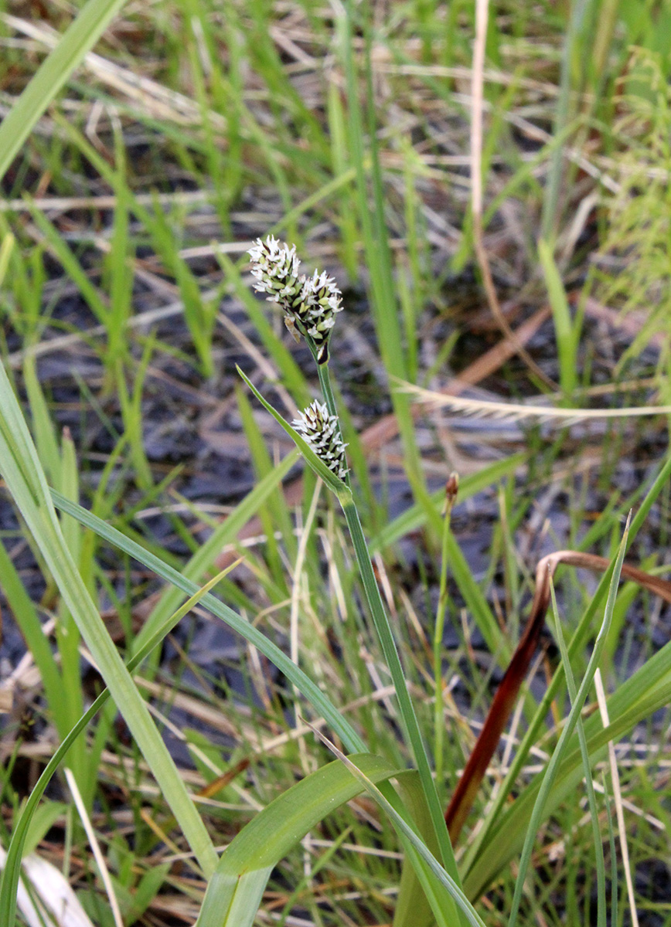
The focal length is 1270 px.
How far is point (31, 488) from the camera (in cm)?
24.0
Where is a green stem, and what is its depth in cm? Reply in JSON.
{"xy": [436, 660], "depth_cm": 33.6}
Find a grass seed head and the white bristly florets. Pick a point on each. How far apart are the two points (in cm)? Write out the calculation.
Grass seed head: at (323, 436), depth ~ 21.8 cm
White bristly florets: at (297, 292), depth ~ 21.3 cm
Gap across the image ~ 2.5 cm
Depth gap = 21.8 - 21.3 = 0.5 cm
Total distance = sqrt(gap across the image**2 + depth gap**2) = sqrt(2.5**2 + 0.5**2) = 2.5 cm
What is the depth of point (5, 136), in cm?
34.5
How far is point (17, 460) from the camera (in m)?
0.241
